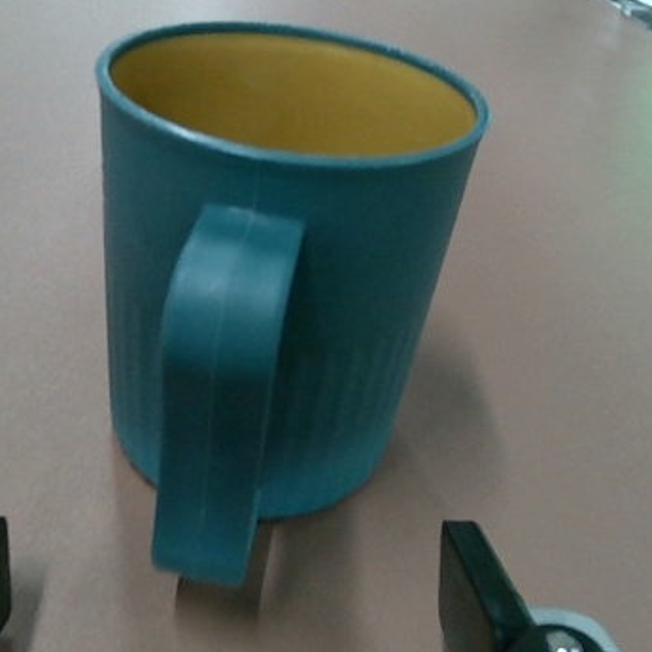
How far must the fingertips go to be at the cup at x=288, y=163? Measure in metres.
About 0.09 m
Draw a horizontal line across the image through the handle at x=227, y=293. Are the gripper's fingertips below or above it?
Below
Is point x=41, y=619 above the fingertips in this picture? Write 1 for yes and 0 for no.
0
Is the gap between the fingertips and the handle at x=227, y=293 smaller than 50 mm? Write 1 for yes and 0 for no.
0
